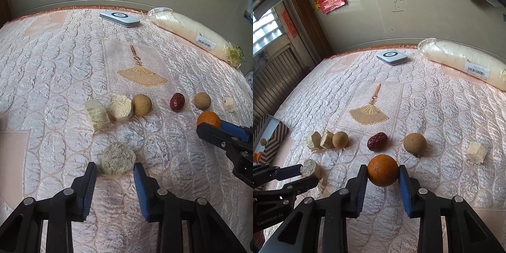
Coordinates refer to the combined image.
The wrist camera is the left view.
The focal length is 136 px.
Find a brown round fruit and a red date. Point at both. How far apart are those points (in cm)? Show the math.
Brown round fruit: pixel (141, 105), depth ~ 14.0 cm
Red date: pixel (177, 101), depth ~ 15.6 cm
Gap across the image ~ 5.2 cm
Depth gap = 15.6 - 14.0 = 1.6 cm
Straight-line distance = sqrt(gap across the image**2 + depth gap**2) = sqrt(5.2**2 + 1.6**2) = 5.4 cm
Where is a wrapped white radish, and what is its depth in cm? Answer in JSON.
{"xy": [195, 35], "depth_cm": 22.8}
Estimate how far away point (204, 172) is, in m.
0.141
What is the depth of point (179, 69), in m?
0.204
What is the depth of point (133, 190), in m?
0.125
